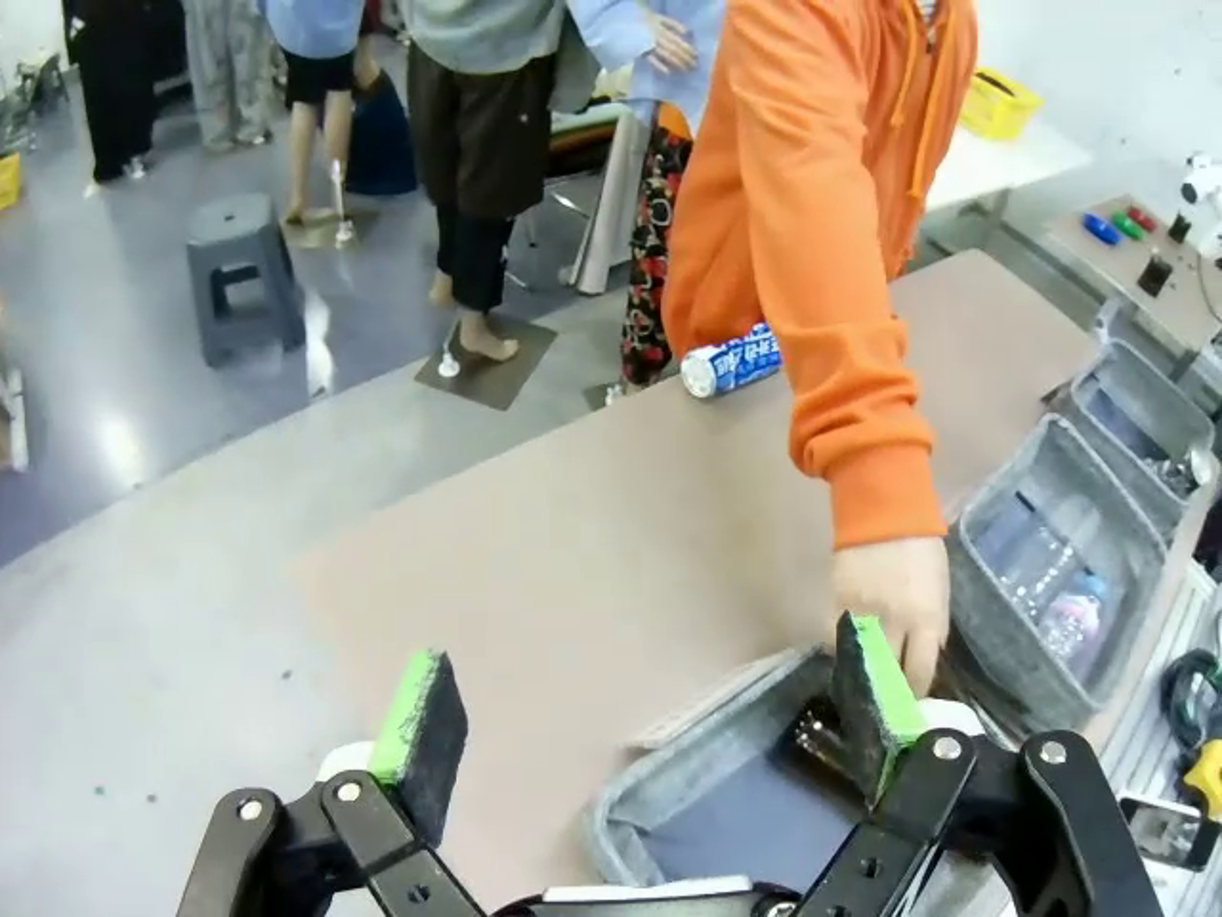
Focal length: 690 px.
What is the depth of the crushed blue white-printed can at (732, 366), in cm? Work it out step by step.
Physical span ≈ 5.0 cm
Edge pixels: (723, 344), (740, 386)
Span in pixels = √((740 - 723)² + (386 - 344)²) = 45 px
Distance = focal length × physical span / span in pixels = 690 × 5.0 / 45 = 76.7 cm
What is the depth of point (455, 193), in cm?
152.0
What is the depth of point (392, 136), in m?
2.313
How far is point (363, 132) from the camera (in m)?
2.231
